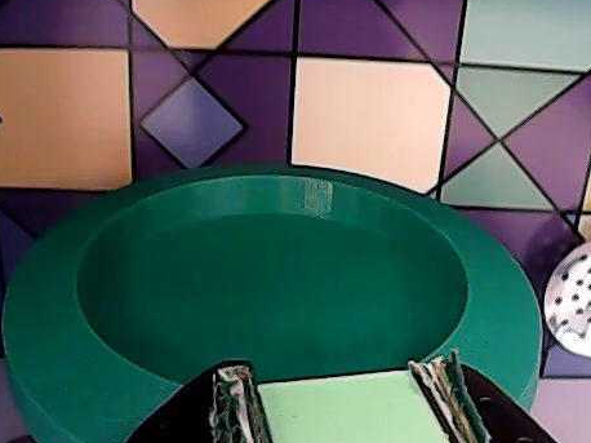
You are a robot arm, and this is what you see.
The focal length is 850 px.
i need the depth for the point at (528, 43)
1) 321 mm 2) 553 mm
1

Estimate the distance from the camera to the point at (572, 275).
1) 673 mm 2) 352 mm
2

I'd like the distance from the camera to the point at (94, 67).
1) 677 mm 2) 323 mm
2

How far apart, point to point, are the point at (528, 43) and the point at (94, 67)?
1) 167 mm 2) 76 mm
1

